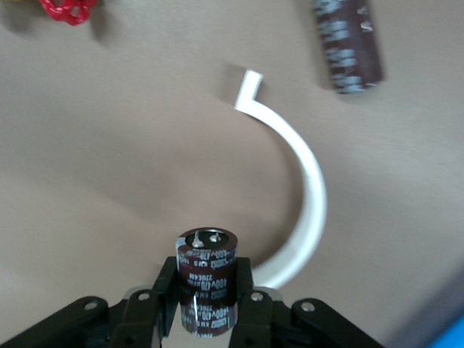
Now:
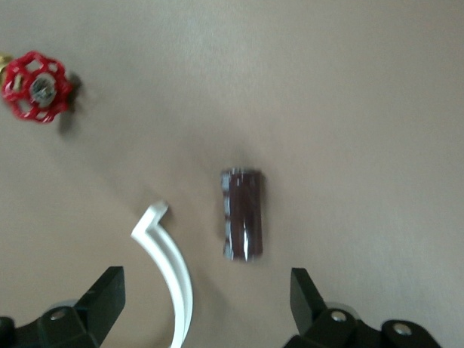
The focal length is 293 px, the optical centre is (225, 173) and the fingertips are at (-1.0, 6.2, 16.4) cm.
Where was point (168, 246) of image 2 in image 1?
[274, 113]
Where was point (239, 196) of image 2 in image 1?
[350, 12]
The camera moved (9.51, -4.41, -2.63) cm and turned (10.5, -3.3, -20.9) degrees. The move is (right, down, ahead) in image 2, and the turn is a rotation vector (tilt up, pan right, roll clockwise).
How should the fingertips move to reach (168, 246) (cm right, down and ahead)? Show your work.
Same point in image 1: (274, 113)
Lens distortion: small
Without the rotation = (274, 113) rotated by (-10.5, 3.3, 20.9) degrees = (299, 190)
Shift in x = 299 - 168 = 131 px
Pixels from centre = 299 - 225 = 74 px
Depth = (focal length * move right - pixels from centre * move ahead) / shift = (293 * 9.51 - 74 * (-2.63)) / 131 = (2786.43 - (-194.62)) / 131 = 2981.05 / 131 = 22.8 cm
Right of the camera = (x - centre x) * depth / focal length = (168 - 225) * 22.8 / 293 = -4.4 cm
Down from the camera = (y - centre y) * depth / focal length = (246 - 173) * 22.8 / 293 = 5.7 cm
From the fingertips = (right, down, depth) - fingertips = (-4.4, 5.7, 22.8) - (-1.0, 6.2, 16.4) = (-3.4, -0.5, 6.4) cm
Would the fingertips close on that exact spot? no
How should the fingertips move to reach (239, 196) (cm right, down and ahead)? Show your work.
Same point in image 1: (350, 12)
Lens distortion: small
Without the rotation = (350, 12) rotated by (-10.5, 3.3, 20.9) degrees = (400, 126)
Shift in x = 400 - 239 = 161 px
Pixels from centre = 400 - 225 = 175 px
Depth = (focal length * move right - pixels from centre * move ahead) / shift = (293 * 9.51 - 175 * (-2.63)) / 161 = (2786.43 - (-460.25)) / 161 = 3246.68 / 161 = 20.2 cm
Right of the camera = (x - centre x) * depth / focal length = (239 - 225) * 20.2 / 293 = 1.0 cm
Down from the camera = (y - centre y) * depth / focal length = (196 - 173) * 20.2 / 293 = 1.6 cm
From the fingertips = (right, down, depth) - fingertips = (1.0, 1.6, 20.2) - (-1.0, 6.2, 16.4) = (2.0, -4.6, 3.8) cm
Would the fingertips close on that exact spot? no
